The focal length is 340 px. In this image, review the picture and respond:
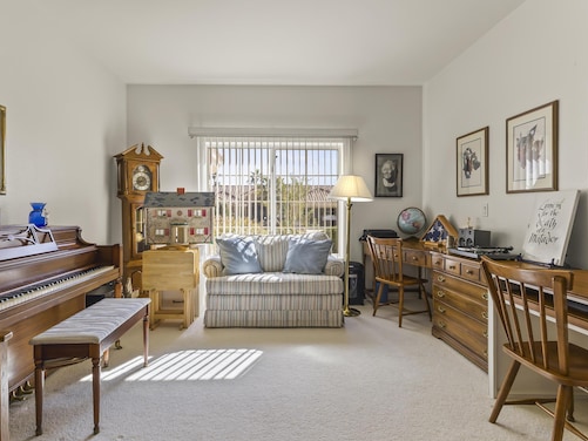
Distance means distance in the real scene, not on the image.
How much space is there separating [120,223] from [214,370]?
8.14 feet

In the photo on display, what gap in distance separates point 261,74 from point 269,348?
3.00m

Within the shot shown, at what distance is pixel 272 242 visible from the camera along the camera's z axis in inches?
153

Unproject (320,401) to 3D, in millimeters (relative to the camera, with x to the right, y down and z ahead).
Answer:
(156, 1087, 2086)

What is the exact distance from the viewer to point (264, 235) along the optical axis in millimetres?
4244

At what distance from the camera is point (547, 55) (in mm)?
2523

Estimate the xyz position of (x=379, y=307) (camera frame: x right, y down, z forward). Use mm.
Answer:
(999, 1029, 4124)

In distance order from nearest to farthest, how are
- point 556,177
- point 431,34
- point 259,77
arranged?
point 556,177 → point 431,34 → point 259,77

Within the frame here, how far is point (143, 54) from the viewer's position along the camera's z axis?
11.1 ft

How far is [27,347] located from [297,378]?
1767 millimetres

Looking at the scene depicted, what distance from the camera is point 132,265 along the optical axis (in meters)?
3.62

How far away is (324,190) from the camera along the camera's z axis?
14.7 feet

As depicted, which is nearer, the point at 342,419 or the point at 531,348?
the point at 531,348

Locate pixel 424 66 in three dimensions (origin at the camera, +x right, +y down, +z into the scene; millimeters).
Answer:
(1443, -1727, 3865)

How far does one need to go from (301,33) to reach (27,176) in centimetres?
255

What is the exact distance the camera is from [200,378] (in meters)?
2.32

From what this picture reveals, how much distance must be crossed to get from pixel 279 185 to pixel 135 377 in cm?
276

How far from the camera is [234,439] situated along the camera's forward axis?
173 cm

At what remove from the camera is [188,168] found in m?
4.26

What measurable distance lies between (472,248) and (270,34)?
2.54 meters

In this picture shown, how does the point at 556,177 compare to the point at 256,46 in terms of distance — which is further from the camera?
the point at 256,46

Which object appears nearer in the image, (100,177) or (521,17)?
(521,17)

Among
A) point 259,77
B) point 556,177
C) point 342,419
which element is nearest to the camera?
point 342,419
